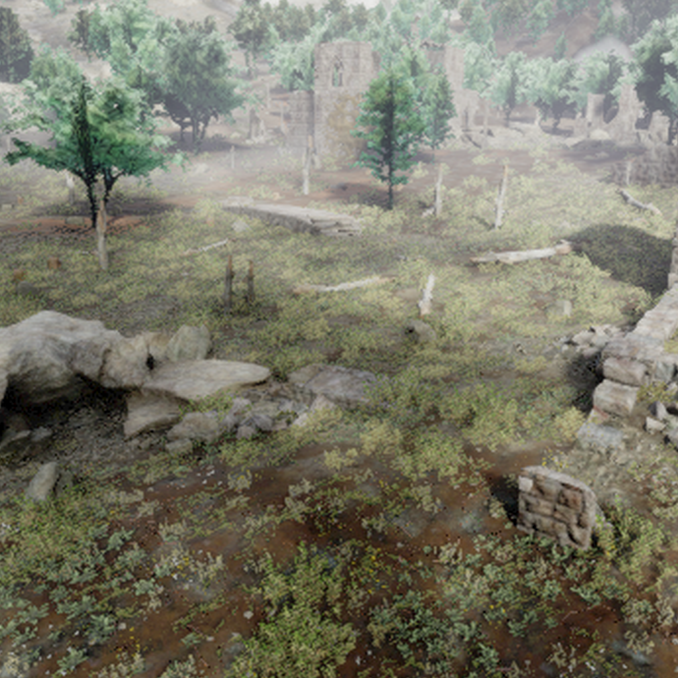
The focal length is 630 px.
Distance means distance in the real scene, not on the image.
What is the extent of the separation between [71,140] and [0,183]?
23743mm

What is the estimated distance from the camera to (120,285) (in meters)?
32.3

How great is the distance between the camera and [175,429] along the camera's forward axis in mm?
15632

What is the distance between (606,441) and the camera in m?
12.4

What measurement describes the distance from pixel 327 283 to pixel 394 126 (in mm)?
19016

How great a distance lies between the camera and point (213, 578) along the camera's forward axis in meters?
10.6

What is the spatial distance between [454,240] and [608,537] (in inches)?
1006

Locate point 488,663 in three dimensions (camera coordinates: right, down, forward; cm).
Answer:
(214, 459, 871)

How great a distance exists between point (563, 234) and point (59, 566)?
2608cm

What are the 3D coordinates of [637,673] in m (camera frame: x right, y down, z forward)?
(4.18, 4.67, 8.27)

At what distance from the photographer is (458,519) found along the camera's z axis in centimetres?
1127

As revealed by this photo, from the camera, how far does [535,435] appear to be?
43.3ft

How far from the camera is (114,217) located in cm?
4939

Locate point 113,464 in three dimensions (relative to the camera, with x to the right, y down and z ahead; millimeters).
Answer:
(-4934, 2815, 15110)

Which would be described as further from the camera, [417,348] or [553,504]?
[417,348]

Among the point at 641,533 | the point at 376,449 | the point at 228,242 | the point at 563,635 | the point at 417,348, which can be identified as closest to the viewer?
the point at 563,635

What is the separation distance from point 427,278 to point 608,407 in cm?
1358

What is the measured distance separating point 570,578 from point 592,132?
67974 mm

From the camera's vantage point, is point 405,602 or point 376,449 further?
point 376,449

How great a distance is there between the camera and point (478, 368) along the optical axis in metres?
17.6

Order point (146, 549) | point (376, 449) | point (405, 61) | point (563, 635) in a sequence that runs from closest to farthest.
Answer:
1. point (563, 635)
2. point (146, 549)
3. point (376, 449)
4. point (405, 61)

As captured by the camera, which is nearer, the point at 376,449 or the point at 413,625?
the point at 413,625

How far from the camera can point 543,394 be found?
49.7ft
